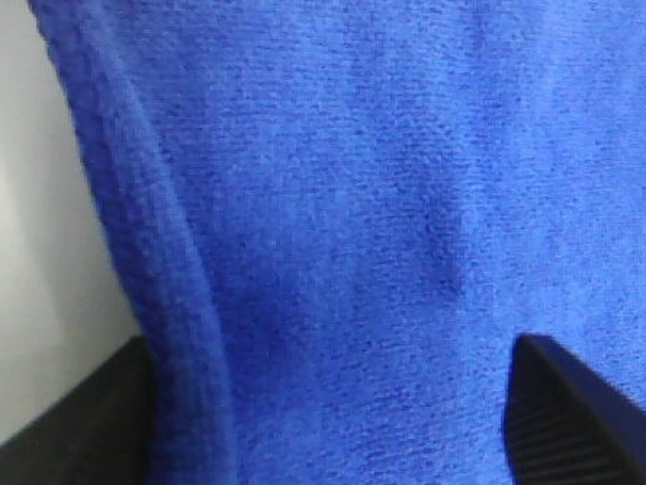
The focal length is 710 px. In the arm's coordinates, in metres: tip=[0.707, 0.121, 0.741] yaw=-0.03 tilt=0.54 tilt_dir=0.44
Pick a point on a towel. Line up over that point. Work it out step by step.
Towel: pixel (402, 127)
Going straight down, the gripper lands at: (302, 364)
Error right in the image: about 0.022 m
Error up in the image: about 0.044 m
Image right, in the arm's axes = (cos(yaw), sin(yaw)) = (cos(-0.03), sin(-0.03)) = (1.000, -0.030)
Image up, in the arm's axes = (-sin(yaw), cos(yaw)) = (0.030, 1.000)
Move = error right * image right + error up * image up = 0.022 * (1.000, -0.030) + 0.044 * (0.030, 1.000) = (0.023, 0.043) m
Goal = tip + move = (0.707, 0.121) + (0.023, 0.043) = (0.730, 0.164) m
Length of the move = sqrt(0.023^2 + 0.043^2) = 0.049 m
Already lined up (within 0.02 m)? 0.049 >= 0.02, so no
